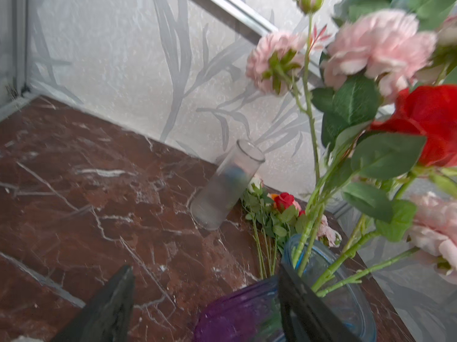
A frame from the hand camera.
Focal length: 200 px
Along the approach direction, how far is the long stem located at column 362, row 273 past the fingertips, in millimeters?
Roughly 82 millimeters ahead of the tips.
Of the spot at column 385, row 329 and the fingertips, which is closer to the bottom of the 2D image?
The spot at column 385, row 329 is nearer the bottom of the 2D image than the fingertips.
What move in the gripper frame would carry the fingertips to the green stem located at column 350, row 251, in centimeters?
You'd move 15.8 centimeters right, 9.3 centimeters down and 9.1 centimeters forward.
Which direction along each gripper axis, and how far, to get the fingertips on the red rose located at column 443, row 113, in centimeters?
The hand-frame displacement from the fingertips to the red rose located at column 443, row 113 is 15.8 centimeters right, 5.3 centimeters up and 6.9 centimeters forward.
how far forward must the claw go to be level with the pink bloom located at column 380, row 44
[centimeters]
12.8 centimeters forward.
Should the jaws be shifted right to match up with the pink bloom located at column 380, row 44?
yes
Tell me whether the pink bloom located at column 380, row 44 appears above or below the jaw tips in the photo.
The pink bloom located at column 380, row 44 appears above the jaw tips in the photo.
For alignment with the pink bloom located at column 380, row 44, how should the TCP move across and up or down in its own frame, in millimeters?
Move 148 millimeters right and 92 millimeters up.
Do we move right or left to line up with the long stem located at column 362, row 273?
Hmm, right.
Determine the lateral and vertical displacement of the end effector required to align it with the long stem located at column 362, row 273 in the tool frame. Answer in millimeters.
The alignment correction needed for the long stem located at column 362, row 273 in gripper coordinates is 172 millimeters right and 113 millimeters down.
